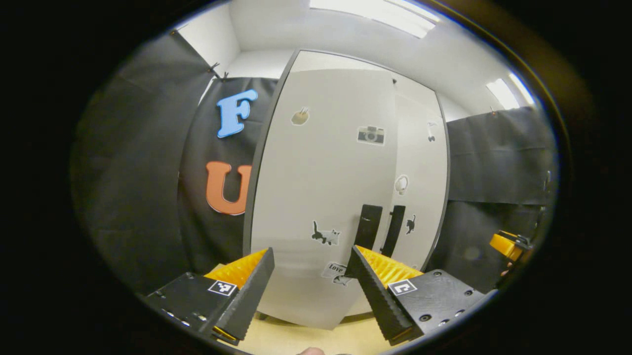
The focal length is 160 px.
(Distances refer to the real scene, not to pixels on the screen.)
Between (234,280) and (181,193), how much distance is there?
92.3 cm

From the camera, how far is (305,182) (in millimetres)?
278

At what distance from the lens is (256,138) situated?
0.800 meters

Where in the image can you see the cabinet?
(345, 64)

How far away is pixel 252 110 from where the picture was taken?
790 mm

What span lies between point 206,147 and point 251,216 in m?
0.726

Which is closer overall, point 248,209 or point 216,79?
point 248,209

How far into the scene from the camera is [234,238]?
0.759 metres

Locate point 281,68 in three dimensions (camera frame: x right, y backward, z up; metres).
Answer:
(-0.239, -0.832, 0.911)

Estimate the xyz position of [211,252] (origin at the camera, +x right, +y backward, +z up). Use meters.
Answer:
(-0.630, -0.708, -0.491)

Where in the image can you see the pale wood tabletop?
(316, 337)

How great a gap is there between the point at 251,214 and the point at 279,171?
4.26 inches

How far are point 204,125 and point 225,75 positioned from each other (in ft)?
1.541

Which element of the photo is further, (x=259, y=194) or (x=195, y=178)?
(x=195, y=178)

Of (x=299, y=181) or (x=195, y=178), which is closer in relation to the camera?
(x=299, y=181)

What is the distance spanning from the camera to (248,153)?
2.594 feet

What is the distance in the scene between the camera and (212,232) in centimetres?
72.2

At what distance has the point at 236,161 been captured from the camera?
2.543ft

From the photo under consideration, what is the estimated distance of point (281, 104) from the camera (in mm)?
291
